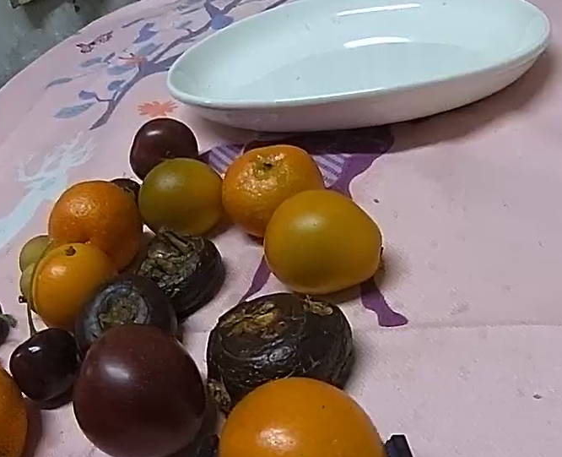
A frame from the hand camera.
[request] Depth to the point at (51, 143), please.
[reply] ~41.7cm
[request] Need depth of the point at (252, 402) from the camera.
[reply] ~11.0cm
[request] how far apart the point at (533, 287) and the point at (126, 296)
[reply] ~14.1cm
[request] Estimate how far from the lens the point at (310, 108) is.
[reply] ~24.2cm
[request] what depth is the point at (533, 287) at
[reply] ~15.9cm
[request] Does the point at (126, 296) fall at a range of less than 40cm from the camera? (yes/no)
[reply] Yes
